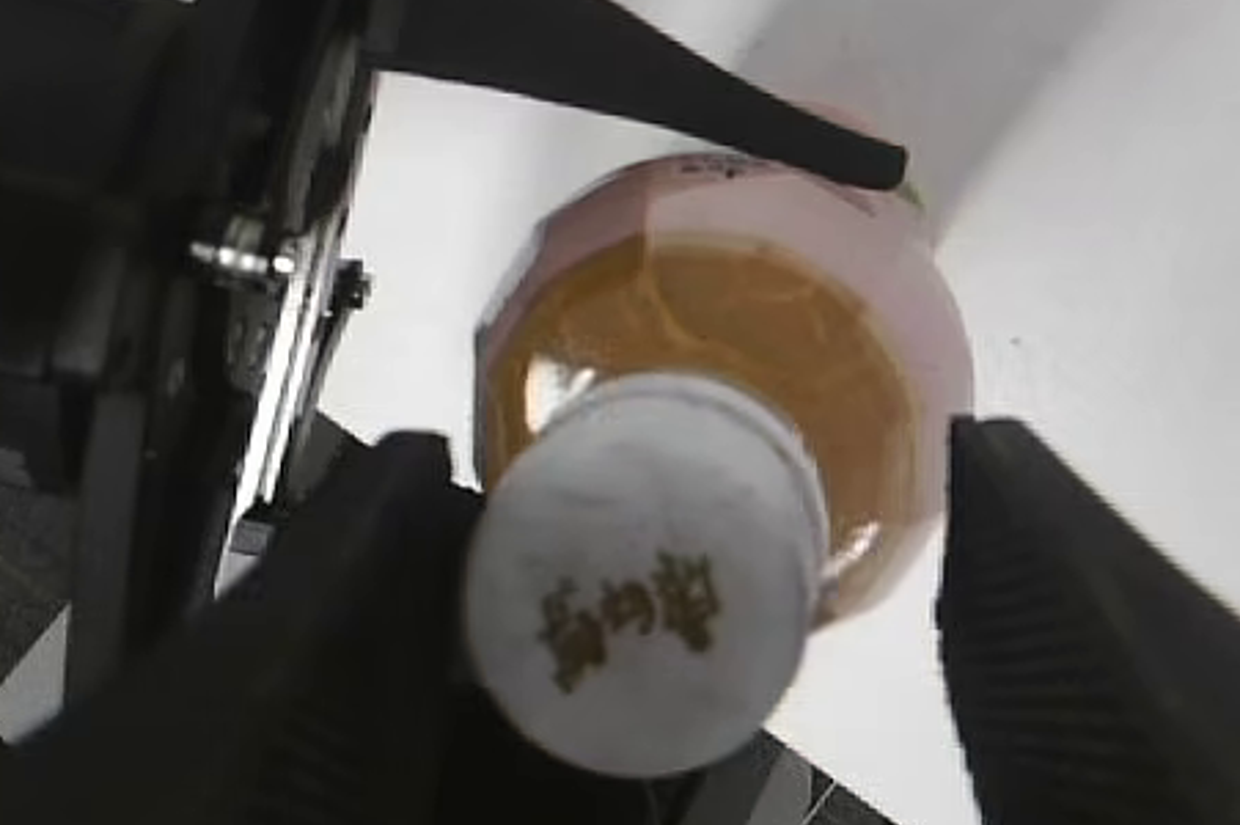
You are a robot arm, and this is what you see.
Give me the width of the white cap, please. No need to be exact. That'd be about 29 mm.
In this image, which is closer: the bottle or the white cap? The white cap, by the look of it.
